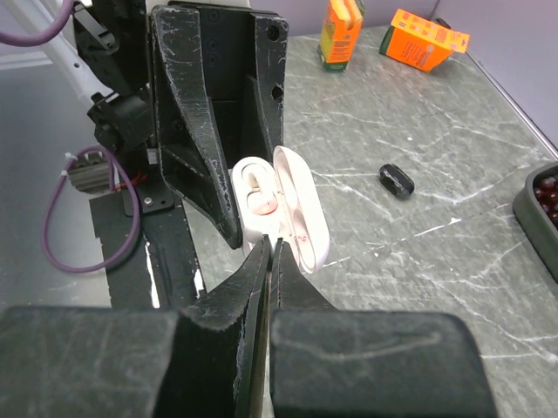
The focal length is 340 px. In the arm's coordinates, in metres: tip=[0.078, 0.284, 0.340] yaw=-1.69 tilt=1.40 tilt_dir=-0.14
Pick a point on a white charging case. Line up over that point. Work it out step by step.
White charging case: pixel (297, 221)
Spot straight below the gripper: (254, 351)
Gap right in the picture: about 0.013 m
Gap up in the picture: about 0.020 m
Picture right, in the arm's axes = (cos(yaw), sin(yaw)) = (cos(-1.69), sin(-1.69)) = (-0.119, -0.993)
Picture up, in the arm's axes = (-sin(yaw), cos(yaw)) = (0.993, -0.119)
Move = gap right * picture right + gap up * picture up = 0.013 * (-0.119, -0.993) + 0.020 * (0.993, -0.119) = (0.018, -0.015) m
Target = tip + move = (0.078, 0.284) + (0.018, -0.015) = (0.096, 0.269) m
Distance to move = sqrt(0.018^2 + (-0.015)^2) = 0.023 m
Lined up before moving (within 0.02 m)? 0.023 >= 0.02, so no
